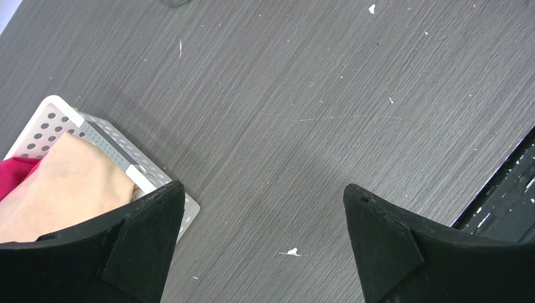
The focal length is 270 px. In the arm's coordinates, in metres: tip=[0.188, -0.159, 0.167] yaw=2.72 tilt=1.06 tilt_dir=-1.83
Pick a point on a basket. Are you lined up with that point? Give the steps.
Basket: pixel (56, 117)
Spot straight below the gripper: (304, 192)
Offset right in the picture: about -0.280 m
Offset up in the picture: about 0.089 m
Picture right, in the arm's axes = (cos(yaw), sin(yaw)) = (cos(2.72), sin(2.72)) = (-0.912, 0.409)
Picture up, in the arm's axes = (-sin(yaw), cos(yaw)) = (-0.409, -0.912)
Move = offset right * picture right + offset up * picture up = -0.280 * (-0.912, 0.409) + 0.089 * (-0.409, -0.912) = (0.219, -0.196) m
Target = tip + move = (0.188, -0.159) + (0.219, -0.196) = (0.407, -0.355) m
Length of the move = sqrt(0.219^2 + (-0.196)^2) = 0.294 m
Lined up (within 0.02 m)? 0.294 >= 0.02, so no
